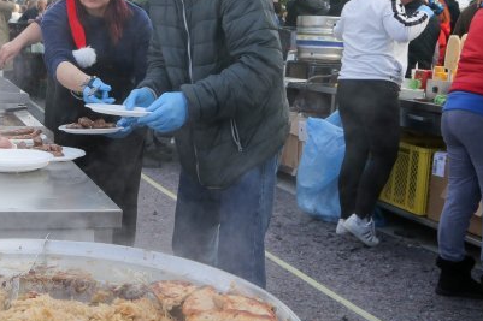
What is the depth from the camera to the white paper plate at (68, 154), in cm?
283.5
